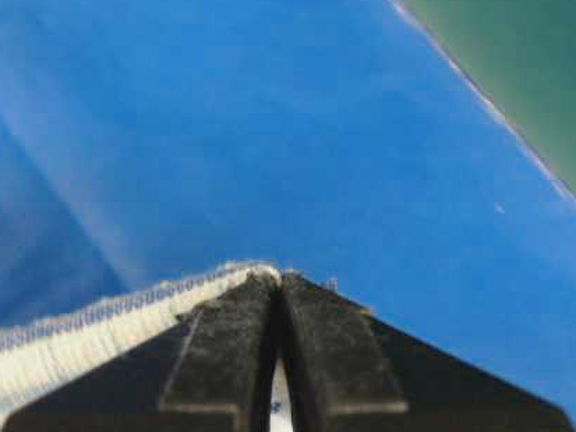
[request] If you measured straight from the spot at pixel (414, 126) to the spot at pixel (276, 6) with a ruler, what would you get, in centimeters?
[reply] ~8 cm
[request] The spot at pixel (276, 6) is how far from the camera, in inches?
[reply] ~16 in
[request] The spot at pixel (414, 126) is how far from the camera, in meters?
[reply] ~0.38 m
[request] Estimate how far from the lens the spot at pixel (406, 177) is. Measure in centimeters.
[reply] ~37 cm
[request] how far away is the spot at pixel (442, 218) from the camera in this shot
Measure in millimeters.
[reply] ~364 mm
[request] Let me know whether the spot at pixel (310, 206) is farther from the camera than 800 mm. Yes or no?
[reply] no
